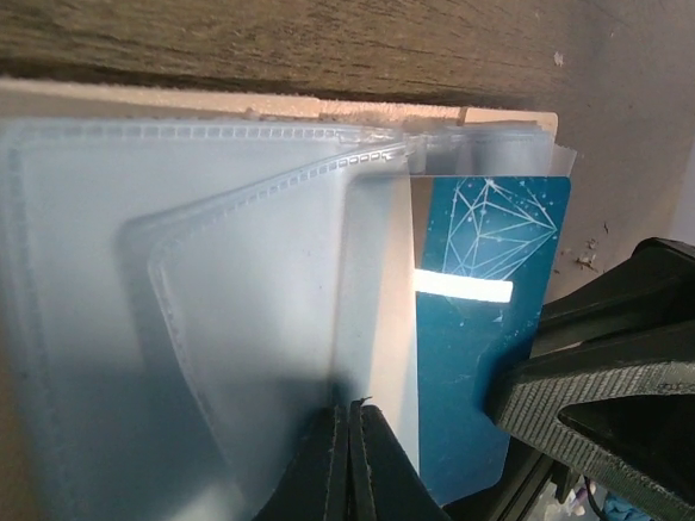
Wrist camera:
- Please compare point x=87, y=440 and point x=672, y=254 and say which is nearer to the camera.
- point x=87, y=440
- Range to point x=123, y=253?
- 57 mm
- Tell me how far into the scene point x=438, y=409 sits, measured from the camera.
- 107 mm
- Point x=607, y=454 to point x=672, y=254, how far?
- 70 mm
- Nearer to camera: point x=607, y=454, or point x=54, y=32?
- point x=54, y=32
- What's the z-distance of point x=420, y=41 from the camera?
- 94 mm
